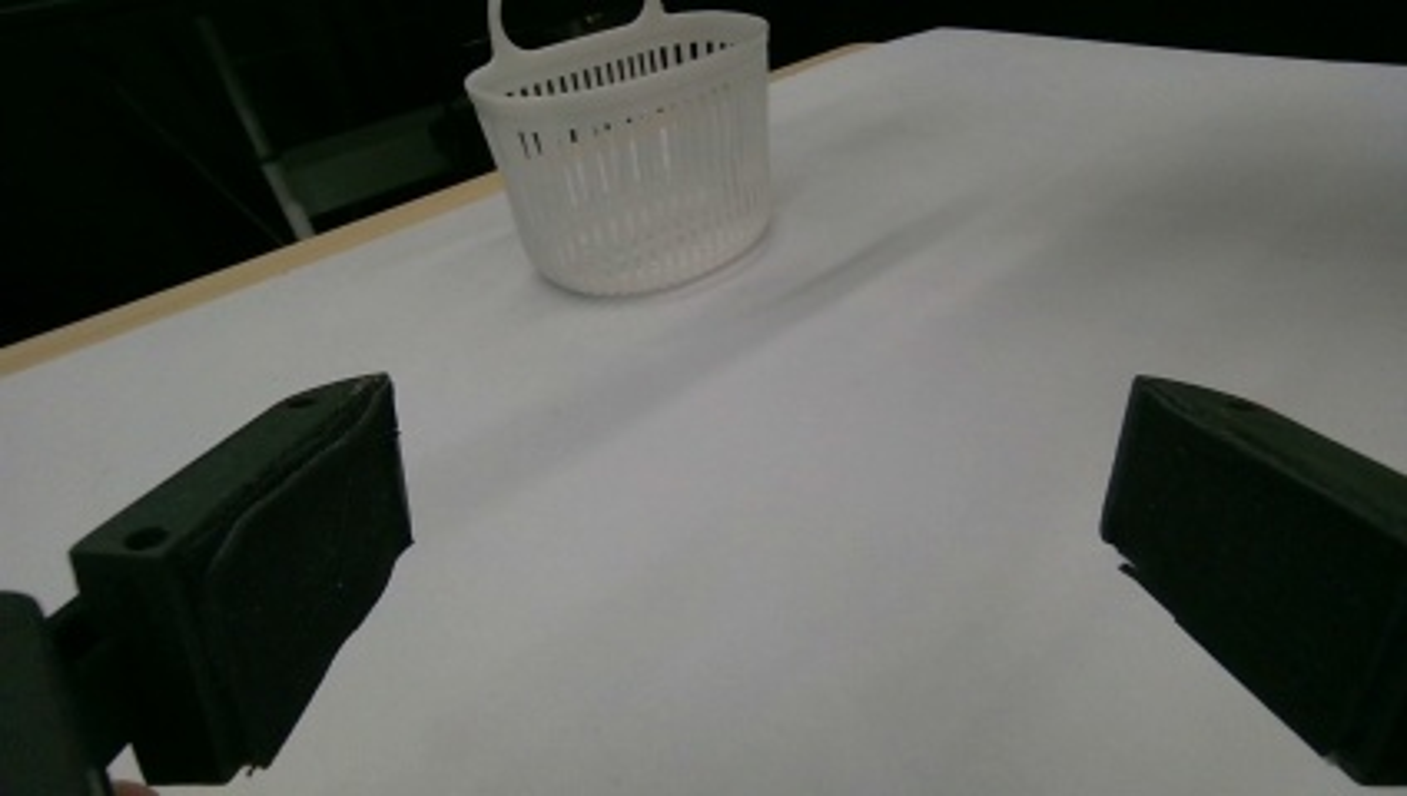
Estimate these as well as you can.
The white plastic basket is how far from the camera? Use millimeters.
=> Looks like 296 millimetres.
